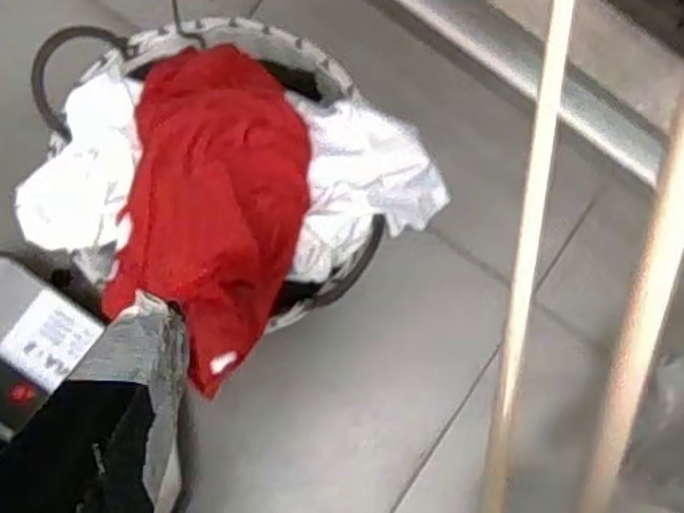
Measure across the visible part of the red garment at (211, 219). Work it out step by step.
True size ≈ 19.7 cm
Opposite edges: (127, 205), (298, 235)
Size in the image = √((298 − 127)² + (235 − 205)²) = 174 px
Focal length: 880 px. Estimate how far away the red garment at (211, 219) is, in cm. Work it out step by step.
Distance = focal length × true size ÷ size in the image = 880 × 19.7 ÷ 174 = 99.6 cm
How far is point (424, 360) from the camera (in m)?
1.419
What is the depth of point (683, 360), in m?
1.009
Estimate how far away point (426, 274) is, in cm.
141.6
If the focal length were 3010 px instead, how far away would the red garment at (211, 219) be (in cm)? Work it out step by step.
Distance = focal length × true size ÷ size in the image = 3010 × 19.7 ÷ 174 = 340.8 cm
